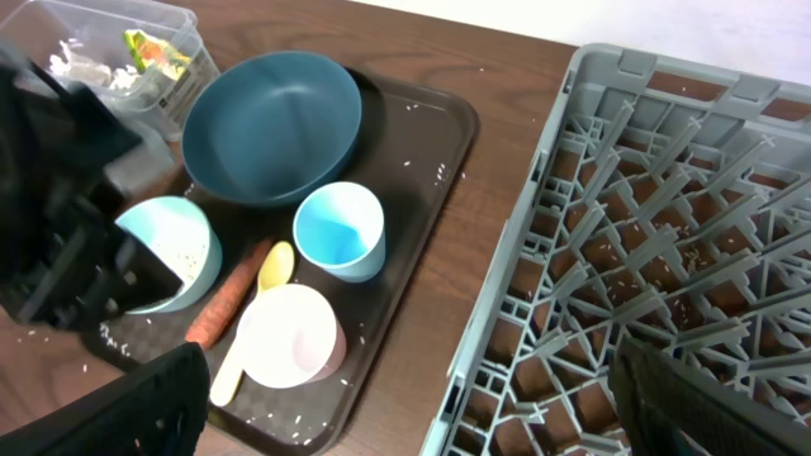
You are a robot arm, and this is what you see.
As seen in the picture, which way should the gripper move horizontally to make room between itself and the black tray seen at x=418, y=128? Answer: left
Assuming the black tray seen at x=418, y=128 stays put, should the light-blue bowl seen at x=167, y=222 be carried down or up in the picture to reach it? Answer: up
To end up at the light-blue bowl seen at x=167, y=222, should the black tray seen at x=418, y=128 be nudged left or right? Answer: left
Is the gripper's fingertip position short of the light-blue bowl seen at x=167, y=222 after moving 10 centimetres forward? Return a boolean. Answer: true
